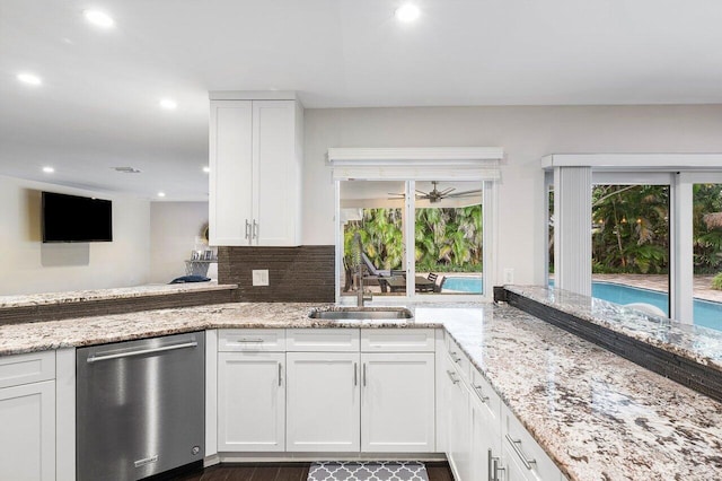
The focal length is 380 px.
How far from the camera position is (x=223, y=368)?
2227 millimetres

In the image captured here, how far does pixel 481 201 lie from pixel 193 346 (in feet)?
7.46

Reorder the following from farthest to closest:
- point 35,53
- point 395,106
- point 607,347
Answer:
point 395,106, point 35,53, point 607,347

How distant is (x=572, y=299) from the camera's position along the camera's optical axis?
223 centimetres

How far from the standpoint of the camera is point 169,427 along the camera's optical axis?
208 centimetres

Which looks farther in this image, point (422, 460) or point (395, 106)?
point (395, 106)

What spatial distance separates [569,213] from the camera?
2.80 m

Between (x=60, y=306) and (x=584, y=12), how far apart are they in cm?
323

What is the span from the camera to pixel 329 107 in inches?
115

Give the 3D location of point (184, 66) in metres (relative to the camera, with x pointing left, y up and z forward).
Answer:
(1.03, 1.02, 2.21)

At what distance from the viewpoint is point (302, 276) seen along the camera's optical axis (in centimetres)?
292

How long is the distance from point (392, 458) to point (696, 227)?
9.38 ft

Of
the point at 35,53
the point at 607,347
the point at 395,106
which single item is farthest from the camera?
the point at 395,106

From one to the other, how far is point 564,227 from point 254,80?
242 cm

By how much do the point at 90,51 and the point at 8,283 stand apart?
5.78 meters

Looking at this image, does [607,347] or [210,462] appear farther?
[210,462]

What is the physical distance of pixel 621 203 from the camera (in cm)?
301

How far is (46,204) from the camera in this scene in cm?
625

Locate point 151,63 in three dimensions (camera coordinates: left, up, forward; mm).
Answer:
(1206, 1018, 2180)

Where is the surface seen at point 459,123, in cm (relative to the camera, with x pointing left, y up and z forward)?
(-76, 90, 290)

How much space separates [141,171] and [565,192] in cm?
537

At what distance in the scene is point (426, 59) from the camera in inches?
84.5

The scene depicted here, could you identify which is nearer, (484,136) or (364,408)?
(364,408)
